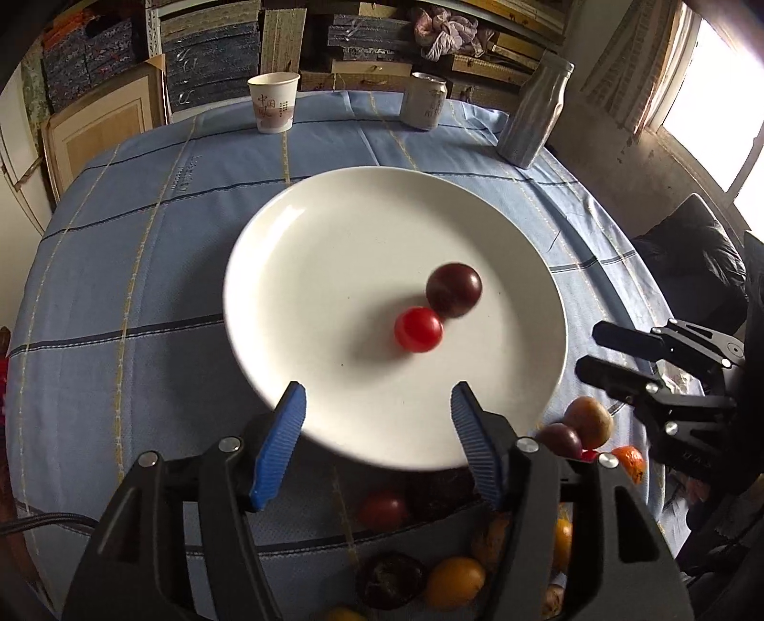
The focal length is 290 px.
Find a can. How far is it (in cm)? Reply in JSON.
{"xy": [424, 101], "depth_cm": 35.1}
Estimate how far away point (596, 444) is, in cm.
15.8
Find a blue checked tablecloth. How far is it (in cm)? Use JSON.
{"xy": [143, 249], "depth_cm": 21.3}
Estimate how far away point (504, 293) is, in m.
0.239
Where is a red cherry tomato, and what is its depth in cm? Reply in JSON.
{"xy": [419, 329], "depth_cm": 17.6}
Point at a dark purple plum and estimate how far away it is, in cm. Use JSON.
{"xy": [454, 289], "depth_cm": 19.1}
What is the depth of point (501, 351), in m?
0.209
